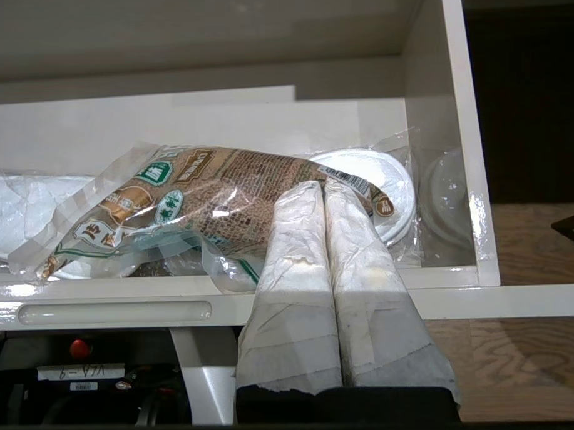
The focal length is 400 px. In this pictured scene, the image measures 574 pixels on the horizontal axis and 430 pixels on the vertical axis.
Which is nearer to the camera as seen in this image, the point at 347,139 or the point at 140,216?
the point at 140,216

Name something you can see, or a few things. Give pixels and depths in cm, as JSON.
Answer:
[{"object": "brown-green snack bag", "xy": [184, 185], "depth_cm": 35.8}]

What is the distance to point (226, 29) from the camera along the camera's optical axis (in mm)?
434

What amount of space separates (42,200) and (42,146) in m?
0.101

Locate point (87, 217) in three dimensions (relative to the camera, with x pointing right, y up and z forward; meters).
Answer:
(-0.169, -0.003, 0.340)

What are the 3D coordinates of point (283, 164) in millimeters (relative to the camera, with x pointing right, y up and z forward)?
(-3, 47, 375)

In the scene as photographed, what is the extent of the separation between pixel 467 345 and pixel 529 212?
0.308 m

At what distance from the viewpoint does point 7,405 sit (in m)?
0.576

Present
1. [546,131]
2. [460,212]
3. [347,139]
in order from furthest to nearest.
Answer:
[546,131], [347,139], [460,212]

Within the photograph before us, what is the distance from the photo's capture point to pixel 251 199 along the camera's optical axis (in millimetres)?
342

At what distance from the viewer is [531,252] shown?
0.829 meters

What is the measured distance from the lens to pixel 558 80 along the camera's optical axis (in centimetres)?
90.9

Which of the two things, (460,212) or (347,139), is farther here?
(347,139)

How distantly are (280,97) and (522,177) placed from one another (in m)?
0.634

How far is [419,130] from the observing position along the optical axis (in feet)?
1.416

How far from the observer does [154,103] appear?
0.503m

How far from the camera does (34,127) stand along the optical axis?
1.652 ft

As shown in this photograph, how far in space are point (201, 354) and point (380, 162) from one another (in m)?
0.363
